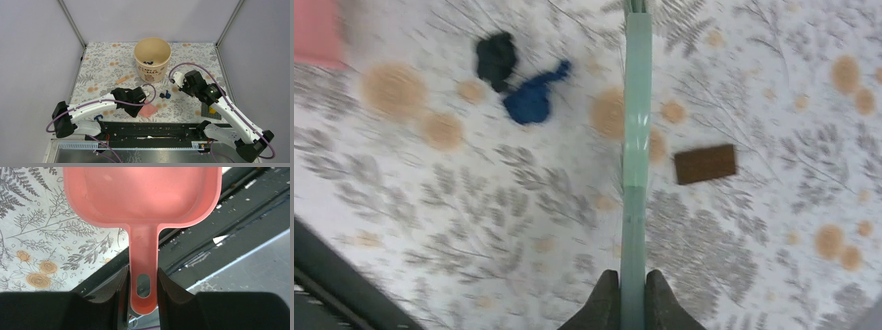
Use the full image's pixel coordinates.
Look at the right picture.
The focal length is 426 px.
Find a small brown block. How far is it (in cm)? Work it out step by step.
Location: (707, 163)
Opposite edges: (702, 147), (708, 179)
Size in the image = √((708 − 702)² + (179 − 147)²) = 33 px
True size ≈ 3.1 cm
Distance = focal length × true size / size in the image = 426 × 3.1 / 33 = 40.0 cm
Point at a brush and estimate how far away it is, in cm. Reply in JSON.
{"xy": [637, 132], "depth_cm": 15.3}
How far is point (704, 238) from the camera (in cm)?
41.6
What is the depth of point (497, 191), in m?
0.344
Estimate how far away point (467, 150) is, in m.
0.333
